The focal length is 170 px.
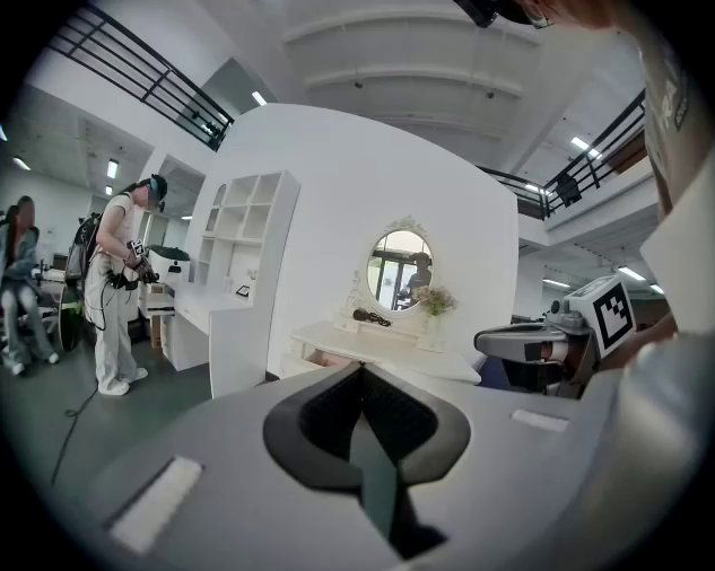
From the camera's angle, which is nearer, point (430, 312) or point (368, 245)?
point (430, 312)

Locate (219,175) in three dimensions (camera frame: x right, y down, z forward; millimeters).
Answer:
(-1872, -1491, 1693)

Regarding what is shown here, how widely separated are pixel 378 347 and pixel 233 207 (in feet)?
5.510

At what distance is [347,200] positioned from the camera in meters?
1.265

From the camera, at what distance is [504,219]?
1.019 m

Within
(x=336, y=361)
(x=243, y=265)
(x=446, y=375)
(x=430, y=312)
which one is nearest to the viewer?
(x=446, y=375)

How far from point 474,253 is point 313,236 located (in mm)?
1230

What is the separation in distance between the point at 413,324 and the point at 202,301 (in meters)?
1.461

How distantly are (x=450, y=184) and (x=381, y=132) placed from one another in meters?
0.809

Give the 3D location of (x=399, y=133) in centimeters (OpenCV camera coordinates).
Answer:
(37.4, -136.8, 120.4)

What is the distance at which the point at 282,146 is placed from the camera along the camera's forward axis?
1.469 meters

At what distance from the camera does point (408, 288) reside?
113.7 cm

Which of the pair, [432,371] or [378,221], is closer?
[432,371]

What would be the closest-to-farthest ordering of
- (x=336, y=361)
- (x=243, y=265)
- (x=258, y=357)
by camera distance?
(x=336, y=361)
(x=258, y=357)
(x=243, y=265)

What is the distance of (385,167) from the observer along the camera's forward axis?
1.205m

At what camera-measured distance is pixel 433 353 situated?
3.035 feet

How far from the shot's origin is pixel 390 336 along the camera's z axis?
1.113m

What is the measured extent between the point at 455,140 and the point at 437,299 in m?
2.631

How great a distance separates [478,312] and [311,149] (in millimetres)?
2036

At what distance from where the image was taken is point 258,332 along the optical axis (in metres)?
1.258

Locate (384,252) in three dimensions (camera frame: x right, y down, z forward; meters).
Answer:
(0.191, -0.235, 1.177)

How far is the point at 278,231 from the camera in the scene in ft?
4.216

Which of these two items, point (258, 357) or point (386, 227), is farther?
point (258, 357)
